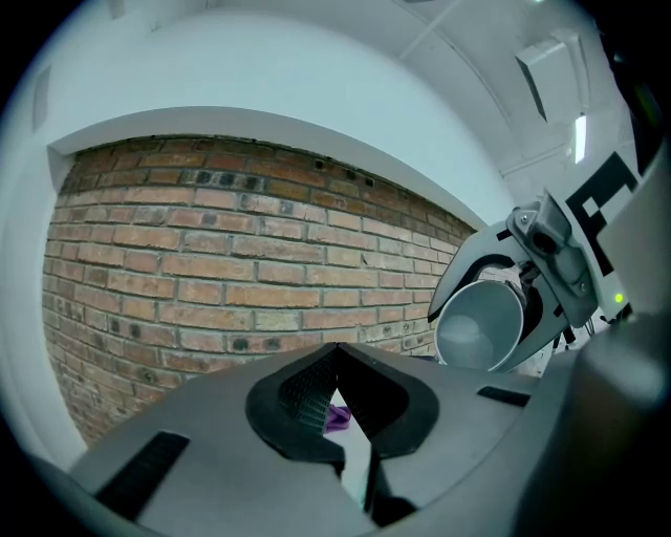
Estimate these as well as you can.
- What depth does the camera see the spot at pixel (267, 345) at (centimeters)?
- 35.0 cm or so.
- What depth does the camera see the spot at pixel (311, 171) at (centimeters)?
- 44.4 cm or so.
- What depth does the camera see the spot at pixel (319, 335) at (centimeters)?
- 40.5 cm or so.
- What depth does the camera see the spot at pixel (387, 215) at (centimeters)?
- 54.8 cm or so.
